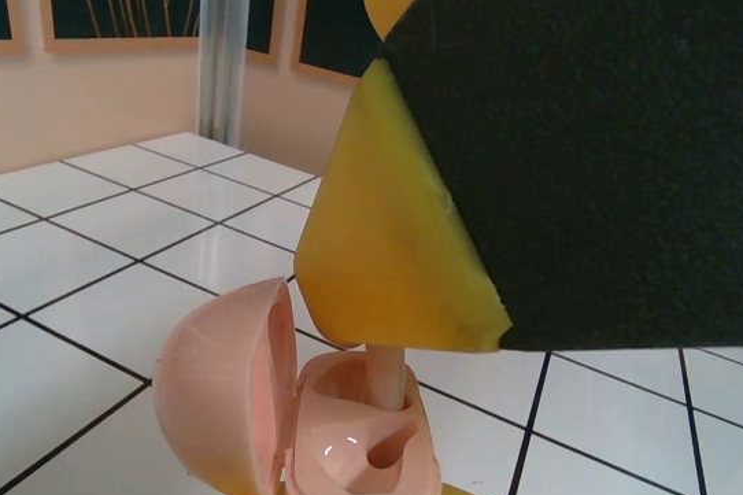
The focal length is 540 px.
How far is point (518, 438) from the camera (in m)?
0.319
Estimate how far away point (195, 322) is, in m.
0.071
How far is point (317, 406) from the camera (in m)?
0.080
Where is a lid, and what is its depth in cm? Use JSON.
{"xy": [225, 372], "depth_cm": 6.2}
